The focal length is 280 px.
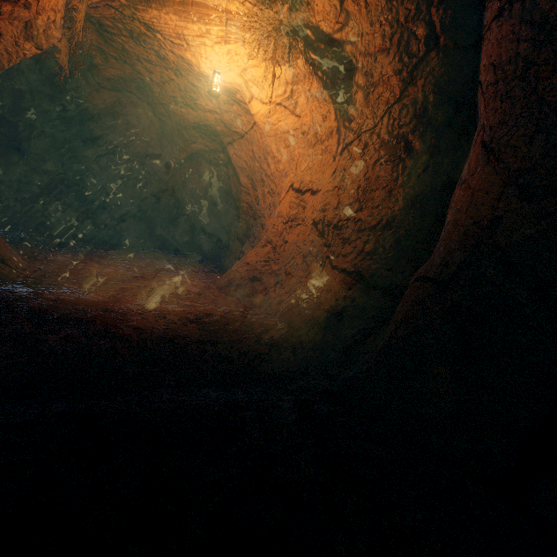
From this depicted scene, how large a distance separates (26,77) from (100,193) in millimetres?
3242

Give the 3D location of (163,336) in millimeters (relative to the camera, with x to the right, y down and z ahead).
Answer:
(-1160, 583, 2856)

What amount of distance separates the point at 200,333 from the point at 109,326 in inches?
34.4

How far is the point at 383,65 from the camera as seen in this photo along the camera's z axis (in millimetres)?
3654

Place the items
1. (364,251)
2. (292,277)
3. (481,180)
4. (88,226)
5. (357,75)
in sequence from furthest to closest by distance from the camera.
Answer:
1. (88,226)
2. (292,277)
3. (357,75)
4. (364,251)
5. (481,180)

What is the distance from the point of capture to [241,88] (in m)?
6.18

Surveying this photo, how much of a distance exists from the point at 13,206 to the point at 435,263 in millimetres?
10680

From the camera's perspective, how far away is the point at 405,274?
3349 mm

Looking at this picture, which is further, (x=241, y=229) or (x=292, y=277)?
(x=241, y=229)

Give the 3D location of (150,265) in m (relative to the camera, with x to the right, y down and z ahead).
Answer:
(-3.14, -0.31, 6.93)

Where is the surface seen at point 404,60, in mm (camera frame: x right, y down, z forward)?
(1532, -2657, 3422)

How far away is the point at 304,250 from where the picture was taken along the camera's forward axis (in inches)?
201

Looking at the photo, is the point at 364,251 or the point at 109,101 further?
the point at 109,101

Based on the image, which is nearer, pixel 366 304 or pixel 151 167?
pixel 366 304

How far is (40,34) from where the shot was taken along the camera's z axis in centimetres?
407

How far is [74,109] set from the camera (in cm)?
816

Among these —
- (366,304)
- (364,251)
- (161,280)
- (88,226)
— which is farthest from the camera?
(88,226)

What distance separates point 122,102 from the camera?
8.17 metres

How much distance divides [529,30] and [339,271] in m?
2.81

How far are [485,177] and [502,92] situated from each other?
78cm

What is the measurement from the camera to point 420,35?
3.23m

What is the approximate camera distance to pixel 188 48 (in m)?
5.63

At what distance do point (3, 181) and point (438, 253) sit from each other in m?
11.0
